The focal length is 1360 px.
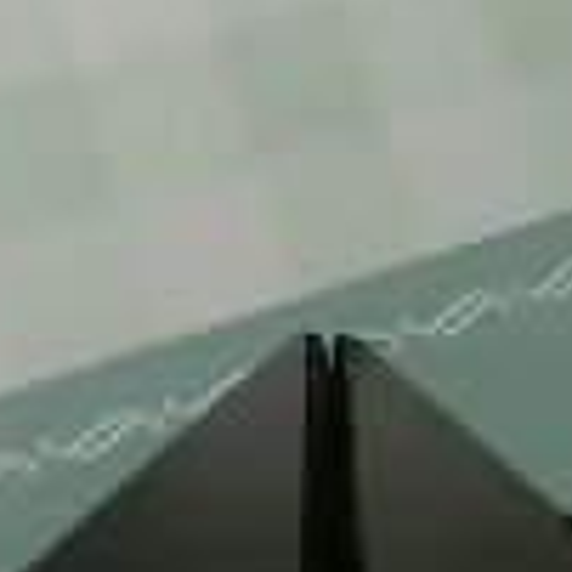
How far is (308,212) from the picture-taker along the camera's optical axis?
0.367 meters

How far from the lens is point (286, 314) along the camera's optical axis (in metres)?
0.366

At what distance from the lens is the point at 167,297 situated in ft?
1.179

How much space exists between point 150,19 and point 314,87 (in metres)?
0.048

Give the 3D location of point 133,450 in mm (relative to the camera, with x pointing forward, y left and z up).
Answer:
(358, 39, -42)

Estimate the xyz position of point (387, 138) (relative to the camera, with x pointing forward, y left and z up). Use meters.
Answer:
(0.373, -0.028, 0.041)

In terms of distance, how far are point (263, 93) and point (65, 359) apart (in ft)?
0.286

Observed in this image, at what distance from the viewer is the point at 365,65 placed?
371mm

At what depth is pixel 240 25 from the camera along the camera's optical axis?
0.363 metres

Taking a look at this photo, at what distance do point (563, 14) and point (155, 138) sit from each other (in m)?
0.124

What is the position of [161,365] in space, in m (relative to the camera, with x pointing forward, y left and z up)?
(0.359, 0.032, -0.020)

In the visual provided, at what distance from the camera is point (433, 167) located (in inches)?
14.78

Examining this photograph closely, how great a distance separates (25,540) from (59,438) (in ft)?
0.087

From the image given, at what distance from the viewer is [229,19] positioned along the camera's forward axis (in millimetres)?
362

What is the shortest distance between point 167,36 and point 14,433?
0.110 m

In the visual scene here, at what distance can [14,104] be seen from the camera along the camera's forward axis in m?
0.350

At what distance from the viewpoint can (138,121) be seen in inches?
14.06
